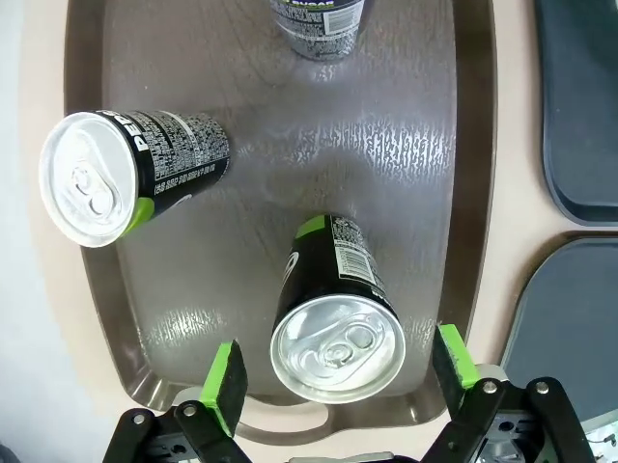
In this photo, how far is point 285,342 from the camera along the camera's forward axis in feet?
0.412

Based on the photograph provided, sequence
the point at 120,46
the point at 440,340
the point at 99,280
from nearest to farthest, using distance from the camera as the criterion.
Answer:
1. the point at 440,340
2. the point at 120,46
3. the point at 99,280

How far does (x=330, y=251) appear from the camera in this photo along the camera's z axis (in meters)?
0.166

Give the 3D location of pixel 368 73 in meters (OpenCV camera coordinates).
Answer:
(0.033, -0.110, 0.198)

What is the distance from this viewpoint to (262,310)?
260 mm

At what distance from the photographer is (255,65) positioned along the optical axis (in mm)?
198

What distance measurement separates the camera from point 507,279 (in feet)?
0.810

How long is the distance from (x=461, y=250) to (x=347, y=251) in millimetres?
108

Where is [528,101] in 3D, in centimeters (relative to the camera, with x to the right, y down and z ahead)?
(14.9, -10.4, 19.8)

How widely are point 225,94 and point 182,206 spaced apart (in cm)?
8.4

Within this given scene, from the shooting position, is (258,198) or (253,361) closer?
(258,198)

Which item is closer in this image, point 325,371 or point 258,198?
point 325,371

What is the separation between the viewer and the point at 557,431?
65 mm

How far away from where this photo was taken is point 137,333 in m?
0.275

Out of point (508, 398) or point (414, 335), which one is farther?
point (414, 335)

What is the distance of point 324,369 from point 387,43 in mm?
190

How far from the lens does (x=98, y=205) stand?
0.366 ft

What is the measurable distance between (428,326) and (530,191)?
0.131m

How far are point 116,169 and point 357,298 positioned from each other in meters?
0.097

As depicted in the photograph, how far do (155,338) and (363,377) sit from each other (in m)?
0.216

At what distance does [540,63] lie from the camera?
18.6cm

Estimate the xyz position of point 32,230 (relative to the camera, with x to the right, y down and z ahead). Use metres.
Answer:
(-0.260, -0.018, 0.246)

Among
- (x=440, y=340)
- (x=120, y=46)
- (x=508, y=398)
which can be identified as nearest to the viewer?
(x=508, y=398)
